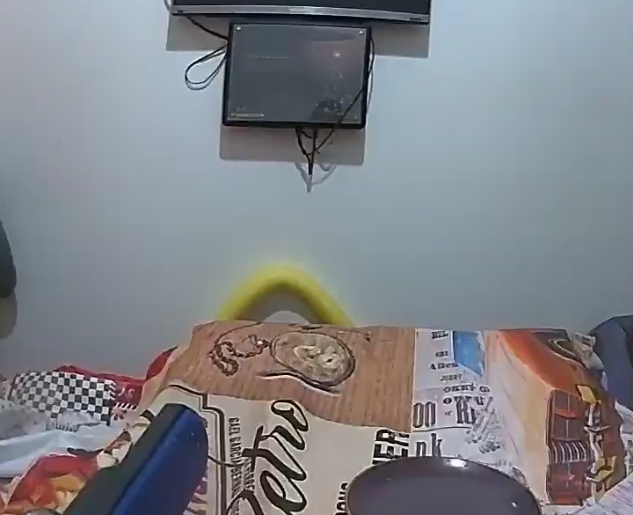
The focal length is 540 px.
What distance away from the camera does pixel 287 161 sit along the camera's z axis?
1527 millimetres

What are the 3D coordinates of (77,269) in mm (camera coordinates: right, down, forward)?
(-746, 38, 1561)

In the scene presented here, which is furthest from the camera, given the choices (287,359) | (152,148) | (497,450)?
(152,148)

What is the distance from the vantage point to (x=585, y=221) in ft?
5.243

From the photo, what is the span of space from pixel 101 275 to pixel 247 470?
118.5 centimetres

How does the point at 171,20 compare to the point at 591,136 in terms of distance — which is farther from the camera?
the point at 591,136

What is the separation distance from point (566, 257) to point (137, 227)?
1347mm

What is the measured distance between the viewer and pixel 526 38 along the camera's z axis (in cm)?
146.6

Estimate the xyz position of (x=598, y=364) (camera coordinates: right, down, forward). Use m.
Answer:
(0.535, 0.211, 0.925)

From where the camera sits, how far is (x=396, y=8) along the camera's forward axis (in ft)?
4.507

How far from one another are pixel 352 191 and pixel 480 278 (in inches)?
19.11

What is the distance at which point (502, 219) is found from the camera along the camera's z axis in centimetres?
158.7

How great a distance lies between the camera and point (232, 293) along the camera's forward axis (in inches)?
62.94

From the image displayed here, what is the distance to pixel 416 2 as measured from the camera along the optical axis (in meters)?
1.371

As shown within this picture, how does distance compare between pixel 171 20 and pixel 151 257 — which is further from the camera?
pixel 151 257

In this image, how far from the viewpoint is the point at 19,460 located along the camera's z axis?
646 millimetres

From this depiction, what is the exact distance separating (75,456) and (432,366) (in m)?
0.530

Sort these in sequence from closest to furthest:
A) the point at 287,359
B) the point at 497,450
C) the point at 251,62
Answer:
the point at 497,450, the point at 287,359, the point at 251,62

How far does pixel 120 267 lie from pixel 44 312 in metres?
0.327

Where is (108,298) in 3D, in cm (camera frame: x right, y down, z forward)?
(-64.8, 12.4, 158.3)

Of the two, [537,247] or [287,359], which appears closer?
[287,359]

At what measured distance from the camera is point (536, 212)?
1.586 m

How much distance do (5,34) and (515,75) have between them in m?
1.611
